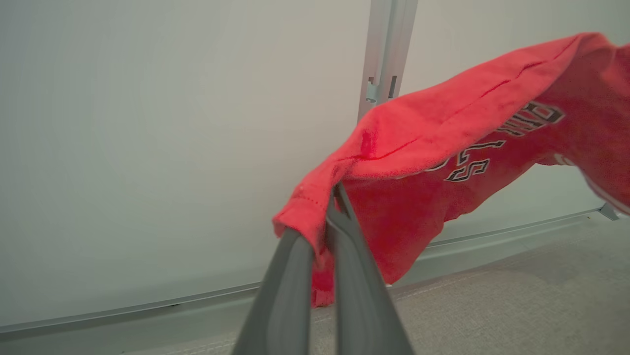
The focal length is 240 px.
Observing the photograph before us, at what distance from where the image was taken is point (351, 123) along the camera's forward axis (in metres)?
0.369

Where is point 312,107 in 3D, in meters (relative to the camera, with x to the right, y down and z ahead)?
(-0.002, -0.089, 0.343)

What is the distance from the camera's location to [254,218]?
419 millimetres

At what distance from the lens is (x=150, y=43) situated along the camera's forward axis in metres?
0.265

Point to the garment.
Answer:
(442, 147)

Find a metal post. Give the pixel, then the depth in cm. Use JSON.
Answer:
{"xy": [386, 59], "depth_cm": 33.4}

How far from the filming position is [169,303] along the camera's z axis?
18.79 inches

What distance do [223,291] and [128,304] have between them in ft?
0.592

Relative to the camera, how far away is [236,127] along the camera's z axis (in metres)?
0.335

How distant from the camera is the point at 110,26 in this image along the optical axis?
24.9 cm

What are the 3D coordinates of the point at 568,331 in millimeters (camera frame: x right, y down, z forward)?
(246, 156, 213)

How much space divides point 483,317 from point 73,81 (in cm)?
52.1

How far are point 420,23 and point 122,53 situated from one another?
14.82 inches

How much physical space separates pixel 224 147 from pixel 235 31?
0.494ft

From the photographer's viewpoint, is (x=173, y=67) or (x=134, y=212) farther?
(x=134, y=212)

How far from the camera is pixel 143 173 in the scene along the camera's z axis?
13.34 inches

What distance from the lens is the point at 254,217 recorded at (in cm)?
41.8

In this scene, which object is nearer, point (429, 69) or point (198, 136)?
point (198, 136)

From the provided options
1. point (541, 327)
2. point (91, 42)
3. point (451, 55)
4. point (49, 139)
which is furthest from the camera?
point (451, 55)
